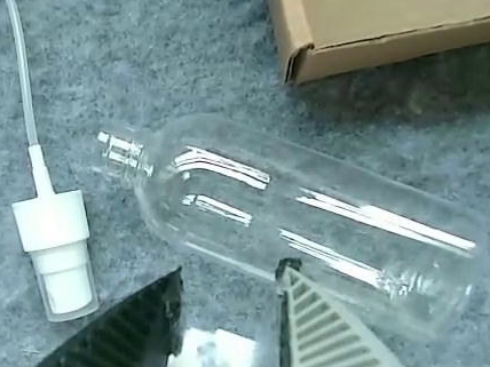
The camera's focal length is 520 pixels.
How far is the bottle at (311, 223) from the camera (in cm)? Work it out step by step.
Actual size: about 13.2 cm
Endpoints: (98, 139), (470, 287)
Size in the image = sqrt((470 - 98)^2 + (287 - 139)^2) = 400 px
Depth = focal length * actual size / size in the image = 520 * 13.2 / 400 = 17.2 cm
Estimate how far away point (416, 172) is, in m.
0.167
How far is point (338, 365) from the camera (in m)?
0.097
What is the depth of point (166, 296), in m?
0.128
